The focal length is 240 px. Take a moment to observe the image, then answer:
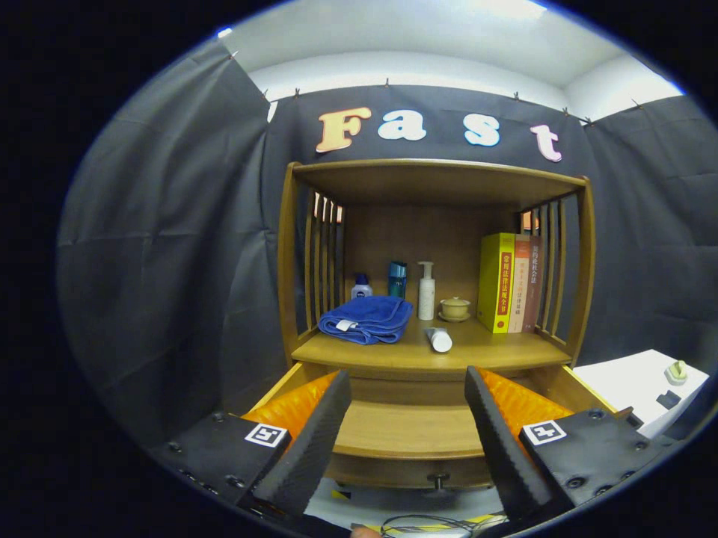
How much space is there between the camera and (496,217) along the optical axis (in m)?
0.71

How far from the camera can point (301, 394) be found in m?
0.11

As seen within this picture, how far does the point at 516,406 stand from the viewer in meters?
0.08

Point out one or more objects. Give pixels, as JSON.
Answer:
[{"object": "pulled-out drawer", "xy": [410, 430]}, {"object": "folded blue towel", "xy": [366, 319]}, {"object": "lidded cup", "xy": [455, 308]}, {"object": "pump bottle", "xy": [426, 291]}, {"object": "white tube", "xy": [438, 339]}]

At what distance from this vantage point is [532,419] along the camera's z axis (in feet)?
0.20

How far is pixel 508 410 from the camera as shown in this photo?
0.250ft

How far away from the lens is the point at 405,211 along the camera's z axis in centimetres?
79.3
